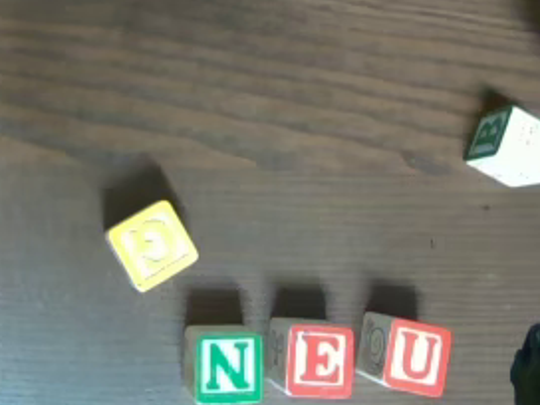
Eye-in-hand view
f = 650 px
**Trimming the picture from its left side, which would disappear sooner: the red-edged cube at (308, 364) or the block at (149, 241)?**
the block

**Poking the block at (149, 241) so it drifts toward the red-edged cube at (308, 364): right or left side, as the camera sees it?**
left

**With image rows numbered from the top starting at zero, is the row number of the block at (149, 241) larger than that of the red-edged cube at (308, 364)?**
no

